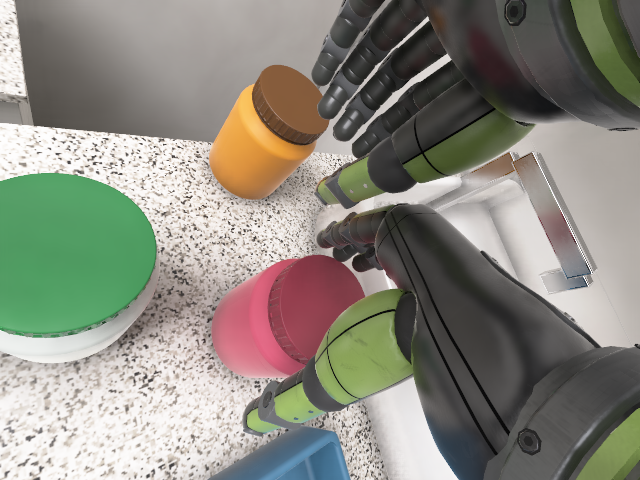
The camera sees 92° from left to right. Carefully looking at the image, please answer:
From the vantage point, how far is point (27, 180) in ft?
0.496

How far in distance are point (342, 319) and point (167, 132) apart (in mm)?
1224

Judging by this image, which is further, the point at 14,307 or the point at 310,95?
the point at 310,95

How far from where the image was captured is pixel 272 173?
32.4 centimetres

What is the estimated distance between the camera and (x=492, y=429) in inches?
2.43

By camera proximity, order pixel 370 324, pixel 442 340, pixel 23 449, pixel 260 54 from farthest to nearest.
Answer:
pixel 260 54 → pixel 23 449 → pixel 370 324 → pixel 442 340

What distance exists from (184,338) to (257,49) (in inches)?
34.89

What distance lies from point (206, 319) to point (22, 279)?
0.577 ft

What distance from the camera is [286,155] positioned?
0.301 m

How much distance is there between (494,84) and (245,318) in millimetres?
211

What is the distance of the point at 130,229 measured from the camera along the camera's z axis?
17.0 cm

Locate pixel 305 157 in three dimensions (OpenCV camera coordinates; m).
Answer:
(-0.015, -0.085, 0.319)

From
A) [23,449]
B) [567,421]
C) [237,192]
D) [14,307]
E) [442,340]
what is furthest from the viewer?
[237,192]

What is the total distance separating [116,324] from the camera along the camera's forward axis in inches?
6.89

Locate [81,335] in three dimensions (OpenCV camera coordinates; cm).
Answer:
(-12.5, 5.0, 16.3)

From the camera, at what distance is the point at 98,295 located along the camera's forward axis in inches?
5.98

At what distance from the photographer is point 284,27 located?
85.3cm

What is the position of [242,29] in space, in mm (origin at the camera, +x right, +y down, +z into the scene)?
(-205, -558, 821)

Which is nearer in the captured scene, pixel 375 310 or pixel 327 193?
pixel 375 310

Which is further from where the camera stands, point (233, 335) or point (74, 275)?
point (233, 335)

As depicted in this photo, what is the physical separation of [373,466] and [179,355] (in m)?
0.253

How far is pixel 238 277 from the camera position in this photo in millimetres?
336

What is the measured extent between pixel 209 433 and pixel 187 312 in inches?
4.22
